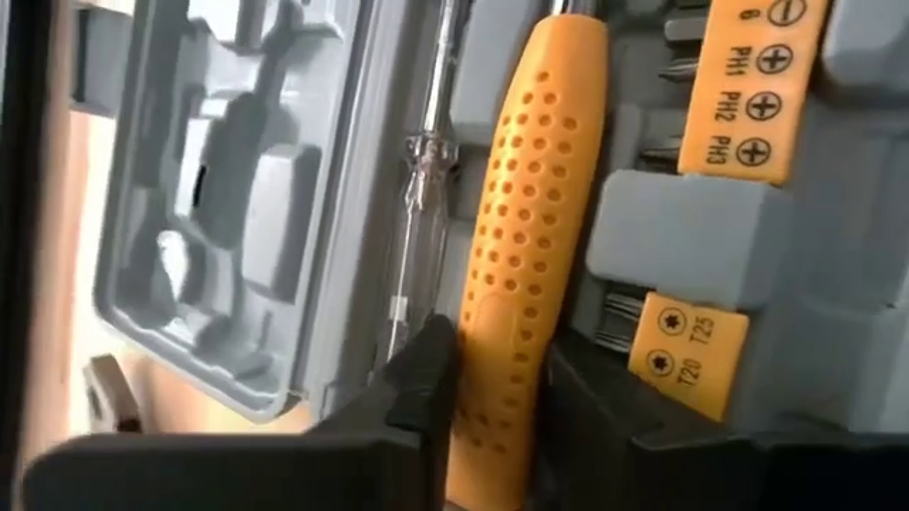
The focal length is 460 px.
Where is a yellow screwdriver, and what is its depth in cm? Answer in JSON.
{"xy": [544, 155], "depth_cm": 7.9}
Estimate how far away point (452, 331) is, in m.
0.096
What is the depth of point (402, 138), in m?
0.099
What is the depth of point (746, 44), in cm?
6.8
